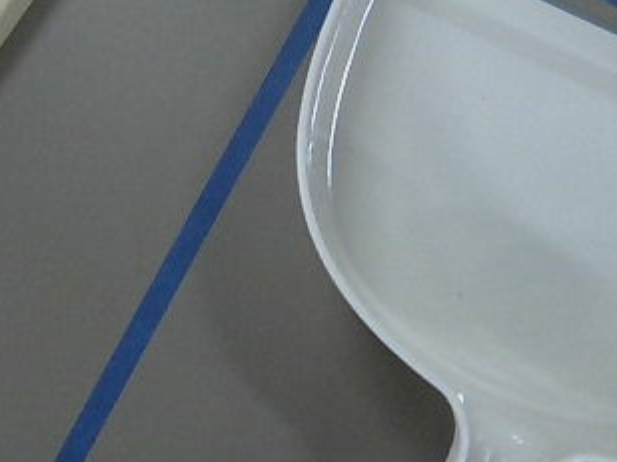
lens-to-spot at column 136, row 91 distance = 373 millimetres
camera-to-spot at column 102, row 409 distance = 356 millimetres
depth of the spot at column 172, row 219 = 367 millimetres
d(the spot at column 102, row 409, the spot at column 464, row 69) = 196 millimetres
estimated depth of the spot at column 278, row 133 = 373 millimetres
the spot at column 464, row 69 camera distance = 377 millimetres
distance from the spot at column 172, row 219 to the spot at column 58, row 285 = 51 millimetres
